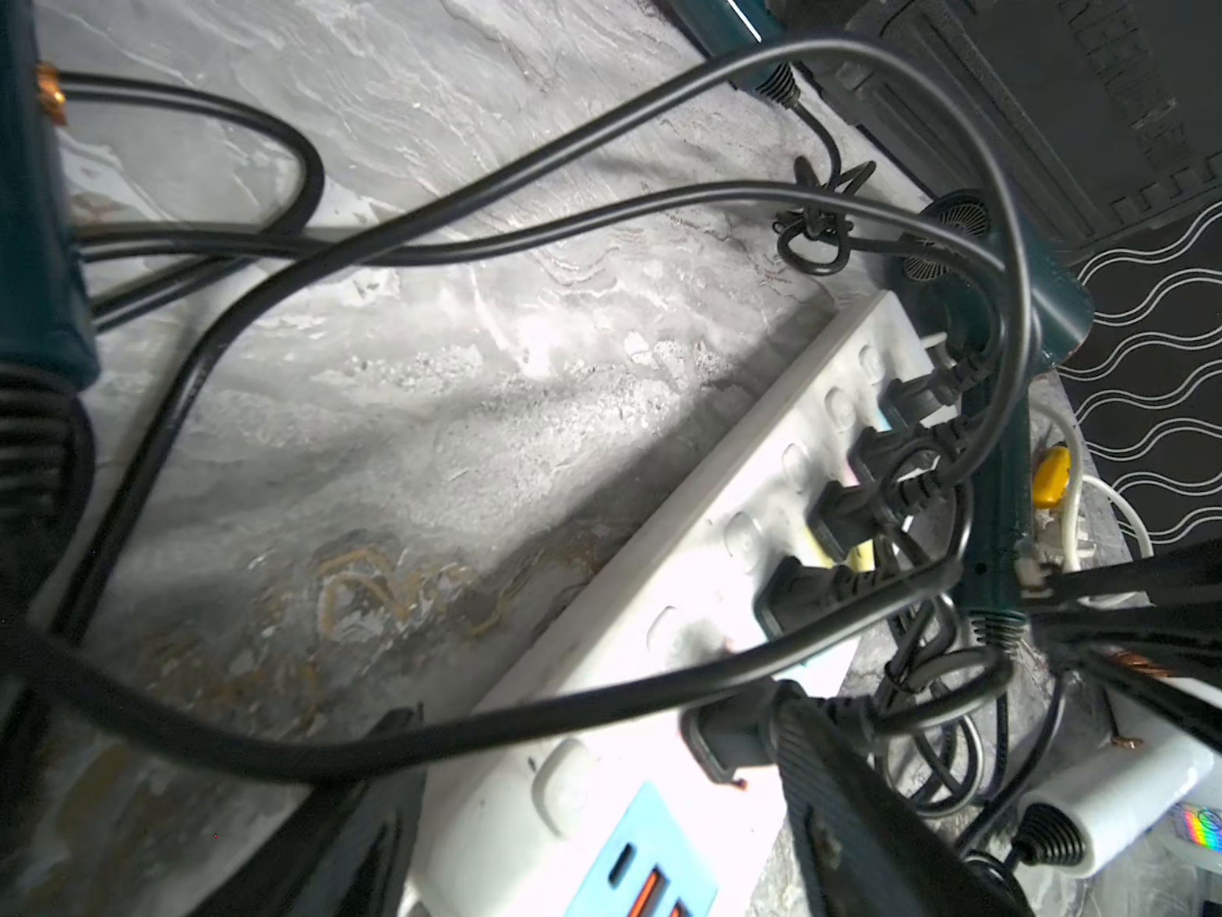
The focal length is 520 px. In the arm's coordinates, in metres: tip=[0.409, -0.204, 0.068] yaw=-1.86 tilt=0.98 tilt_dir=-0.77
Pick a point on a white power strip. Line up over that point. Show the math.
White power strip: pixel (526, 807)
Going straight down, the gripper lands at: (545, 725)
Offset right in the picture ~ -0.003 m
Offset up in the picture ~ -0.013 m
Picture right, in the arm's axes = (cos(yaw), sin(yaw)) = (cos(-1.86), sin(-1.86)) = (-0.285, -0.958)
Picture up, in the arm's axes = (-sin(yaw), cos(yaw)) = (0.958, -0.285)
Move = offset right * picture right + offset up * picture up = -0.003 * (-0.285, -0.958) + (-0.013) * (0.958, -0.285) = (-0.012, 0.007) m
Target = tip + move = (0.409, -0.204) + (-0.012, 0.007) = (0.397, -0.197) m
Distance to move = sqrt((-0.012)**2 + 0.007**2) = 0.014 m
Lined up before moving (within 0.02 m)? 0.014 < 0.02, so yes
